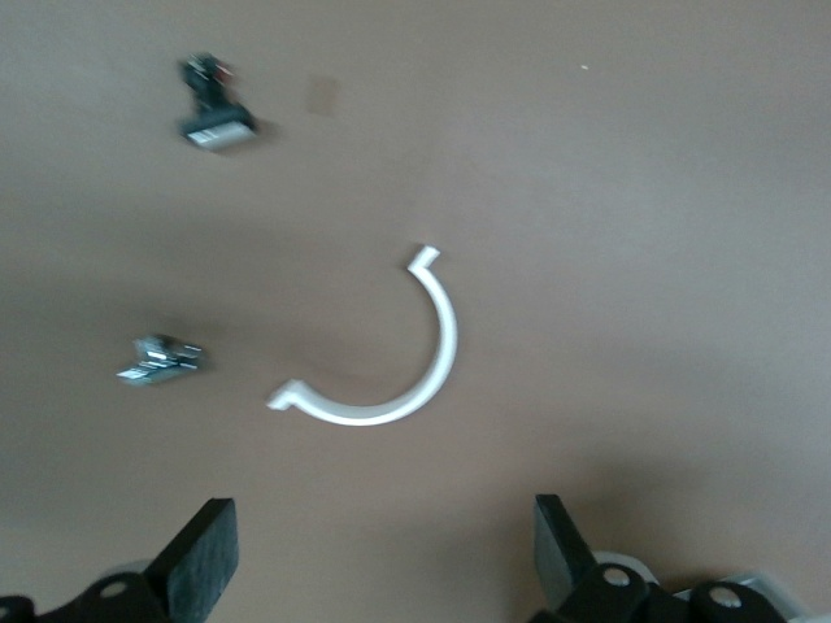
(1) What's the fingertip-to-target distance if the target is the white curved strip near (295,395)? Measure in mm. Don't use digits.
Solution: Two hundred ninety-two millimetres
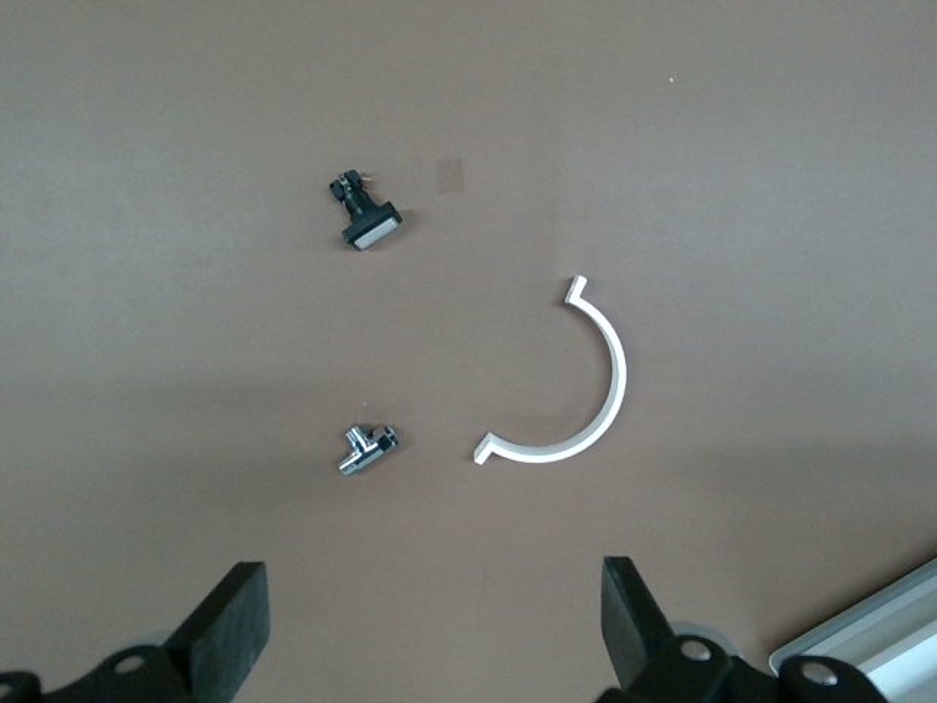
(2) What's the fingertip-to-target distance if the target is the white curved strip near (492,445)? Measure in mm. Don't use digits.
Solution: Three hundred sixty-two millimetres
